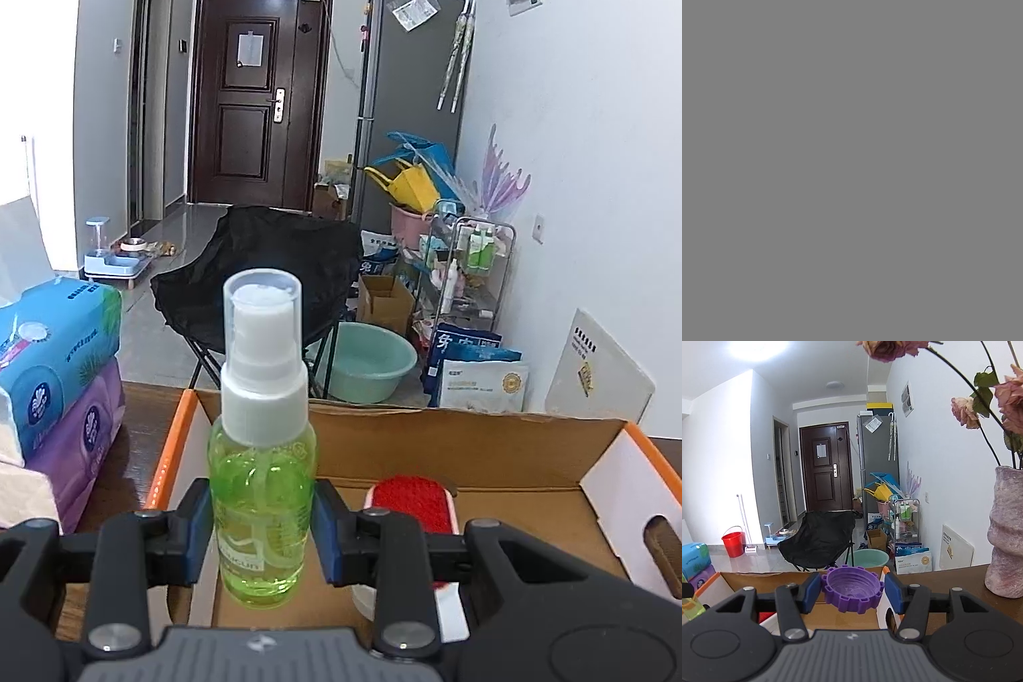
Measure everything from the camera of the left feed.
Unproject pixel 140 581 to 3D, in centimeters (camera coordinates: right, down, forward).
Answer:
(-3.1, 3.9, 6.9)

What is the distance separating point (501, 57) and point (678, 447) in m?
2.095

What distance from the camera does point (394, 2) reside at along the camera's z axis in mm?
2273

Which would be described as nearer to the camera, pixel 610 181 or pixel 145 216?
pixel 610 181

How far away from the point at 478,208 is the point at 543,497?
1.911m

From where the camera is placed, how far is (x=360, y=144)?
106.39 inches

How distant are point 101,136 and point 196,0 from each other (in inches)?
84.84

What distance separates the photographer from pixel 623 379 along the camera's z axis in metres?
1.070

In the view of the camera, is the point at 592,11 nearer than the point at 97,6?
Yes

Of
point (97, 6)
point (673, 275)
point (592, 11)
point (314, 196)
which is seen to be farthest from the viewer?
point (314, 196)

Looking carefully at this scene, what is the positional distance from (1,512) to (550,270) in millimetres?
1618

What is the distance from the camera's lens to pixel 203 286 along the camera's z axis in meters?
1.457

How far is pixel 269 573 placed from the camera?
0.446 ft

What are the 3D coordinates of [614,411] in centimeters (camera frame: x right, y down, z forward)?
(67.3, 15.8, 108.5)

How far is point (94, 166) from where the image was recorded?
242.5 centimetres

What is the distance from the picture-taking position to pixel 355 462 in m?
0.331

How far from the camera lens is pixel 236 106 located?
402.6 centimetres

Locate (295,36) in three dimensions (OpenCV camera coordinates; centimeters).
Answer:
(-29.2, -264.4, 378.3)

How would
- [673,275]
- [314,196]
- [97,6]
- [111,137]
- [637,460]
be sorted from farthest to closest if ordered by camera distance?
1. [314,196]
2. [111,137]
3. [97,6]
4. [673,275]
5. [637,460]

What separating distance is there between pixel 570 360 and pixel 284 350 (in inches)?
55.18

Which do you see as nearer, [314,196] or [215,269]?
[215,269]

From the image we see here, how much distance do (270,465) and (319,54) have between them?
177.60 inches

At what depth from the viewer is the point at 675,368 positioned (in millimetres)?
897
